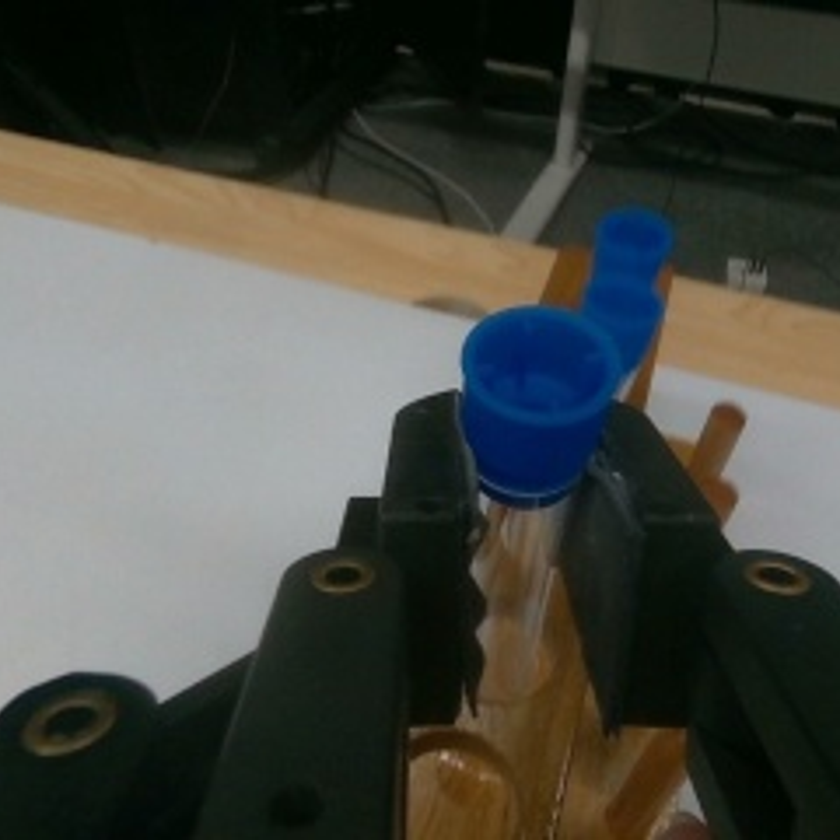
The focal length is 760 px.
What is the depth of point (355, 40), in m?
1.817
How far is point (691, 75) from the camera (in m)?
1.489
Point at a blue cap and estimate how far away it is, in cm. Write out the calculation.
Pixel: (635, 232)
Edges: (598, 240), (670, 251)
Apparent size = sqrt((670 - 598)^2 + (251 - 240)^2) = 73 px
Actual size: about 1.6 cm
Depth = focal length * actual size / apparent size = 760 * 1.6 / 73 = 16.7 cm
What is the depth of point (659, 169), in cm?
172.3
